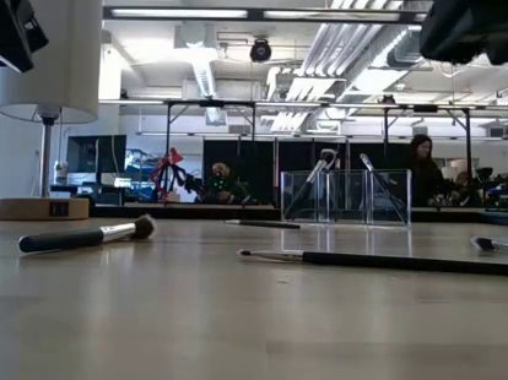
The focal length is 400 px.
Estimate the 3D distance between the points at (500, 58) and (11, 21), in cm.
37.4
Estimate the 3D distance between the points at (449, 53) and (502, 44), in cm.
6.9
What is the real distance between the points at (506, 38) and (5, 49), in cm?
36.6
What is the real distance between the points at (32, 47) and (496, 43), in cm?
41.1
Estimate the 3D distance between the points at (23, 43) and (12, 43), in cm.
1.5
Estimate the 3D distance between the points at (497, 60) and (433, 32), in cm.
10.2
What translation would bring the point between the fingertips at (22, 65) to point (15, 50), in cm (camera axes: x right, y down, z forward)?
-0.3, -1.0, -0.5
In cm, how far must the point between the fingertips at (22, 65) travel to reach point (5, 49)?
1.6
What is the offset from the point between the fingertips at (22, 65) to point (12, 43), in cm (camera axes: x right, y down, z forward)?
-0.5, -1.6, -0.5
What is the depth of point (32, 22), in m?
0.396
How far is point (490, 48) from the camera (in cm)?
29.7
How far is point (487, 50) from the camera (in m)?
0.300
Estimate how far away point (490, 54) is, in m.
0.297
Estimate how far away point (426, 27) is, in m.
0.249
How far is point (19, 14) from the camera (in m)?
0.333
